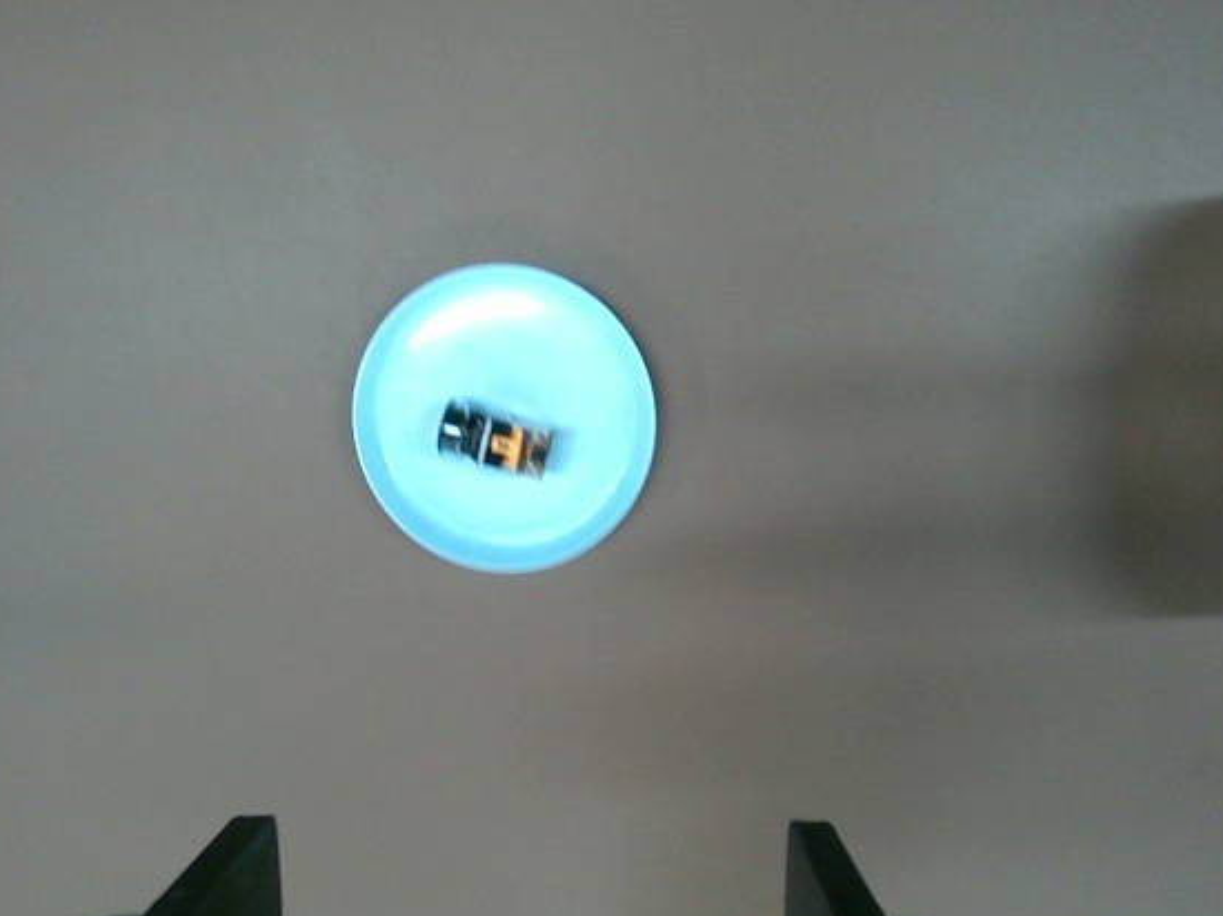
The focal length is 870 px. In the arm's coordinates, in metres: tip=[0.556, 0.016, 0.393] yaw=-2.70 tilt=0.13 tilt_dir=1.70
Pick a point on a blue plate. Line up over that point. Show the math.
Blue plate: at (508, 339)
Going straight down, the gripper lands at: (594, 514)
Gap right in the image ≈ -0.050 m
Gap up in the image ≈ 0.108 m
Image right, in the arm's axes = (cos(yaw), sin(yaw)) = (cos(-2.70), sin(-2.70)) = (-0.904, -0.427)
Image up, in the arm's axes = (-sin(yaw), cos(yaw)) = (0.427, -0.904)
Move = gap right · image right + gap up · image up = -0.050 · (-0.904, -0.427) + 0.108 · (0.427, -0.904) = (0.091, -0.076) m
Goal = tip + move = (0.556, 0.016) + (0.091, -0.076) = (0.647, -0.060) m
Length of the move = √(0.091² + (-0.076)²) = 0.119 m
Lined up before moving (within 0.02 m)? 0.119 ≥ 0.02, so no
